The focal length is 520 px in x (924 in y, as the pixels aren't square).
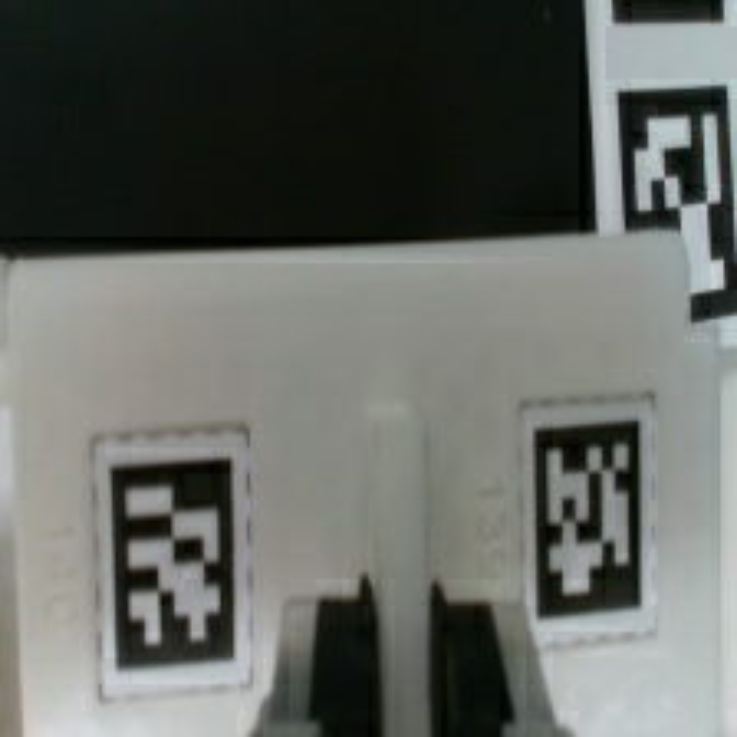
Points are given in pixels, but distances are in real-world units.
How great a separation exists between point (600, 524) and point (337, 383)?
4.6 cm

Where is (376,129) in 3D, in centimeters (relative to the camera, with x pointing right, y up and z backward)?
(0.1, 4.2, -16.5)

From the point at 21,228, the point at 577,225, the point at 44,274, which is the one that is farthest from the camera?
the point at 577,225

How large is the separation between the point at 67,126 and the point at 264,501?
104 mm

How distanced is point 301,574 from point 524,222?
0.120m

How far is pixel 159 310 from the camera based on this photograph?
3.22 inches

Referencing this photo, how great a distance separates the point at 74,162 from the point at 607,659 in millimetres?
149

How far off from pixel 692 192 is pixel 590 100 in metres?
0.045

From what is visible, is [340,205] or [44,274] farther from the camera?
[340,205]

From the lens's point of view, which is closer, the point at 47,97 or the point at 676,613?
the point at 676,613

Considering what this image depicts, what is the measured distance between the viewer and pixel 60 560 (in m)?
0.083

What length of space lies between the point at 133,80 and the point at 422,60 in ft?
0.286

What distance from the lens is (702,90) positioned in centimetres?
19.1

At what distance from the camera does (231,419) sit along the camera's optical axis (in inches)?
3.28

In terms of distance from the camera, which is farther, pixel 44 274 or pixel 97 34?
pixel 97 34

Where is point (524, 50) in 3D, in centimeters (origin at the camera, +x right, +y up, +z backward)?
(5.1, 5.9, -17.6)

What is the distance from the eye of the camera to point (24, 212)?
14.3 cm

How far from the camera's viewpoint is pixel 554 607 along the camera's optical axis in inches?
3.45

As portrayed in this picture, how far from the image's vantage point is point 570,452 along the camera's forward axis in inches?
3.42

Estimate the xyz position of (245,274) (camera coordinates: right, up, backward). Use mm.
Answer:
(-20, 8, -82)

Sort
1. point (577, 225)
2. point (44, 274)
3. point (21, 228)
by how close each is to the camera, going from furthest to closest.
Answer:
point (577, 225) → point (21, 228) → point (44, 274)

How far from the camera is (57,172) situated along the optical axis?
145 mm

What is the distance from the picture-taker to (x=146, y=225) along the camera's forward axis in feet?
0.491
